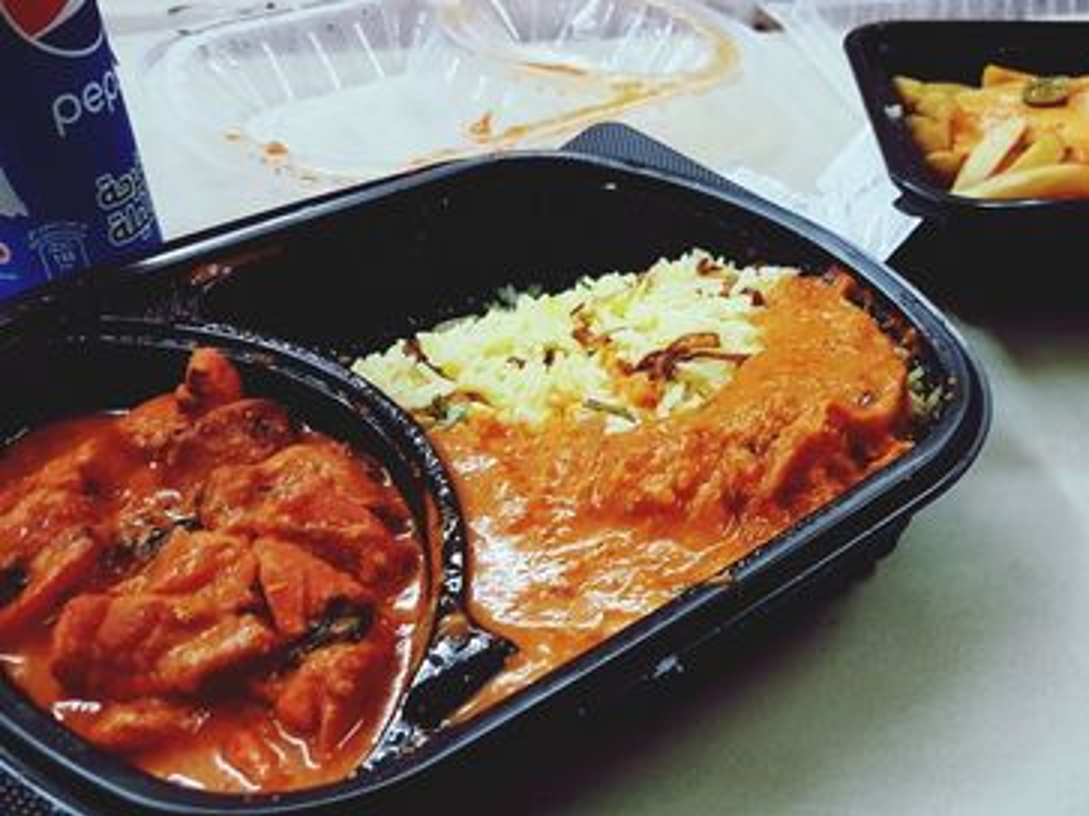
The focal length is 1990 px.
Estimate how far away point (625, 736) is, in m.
0.460
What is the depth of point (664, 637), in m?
0.423
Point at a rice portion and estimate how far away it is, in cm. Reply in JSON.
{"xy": [586, 349], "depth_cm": 53.2}
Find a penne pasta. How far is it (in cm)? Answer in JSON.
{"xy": [1039, 184], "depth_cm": 57.4}
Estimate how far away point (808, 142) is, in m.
0.709
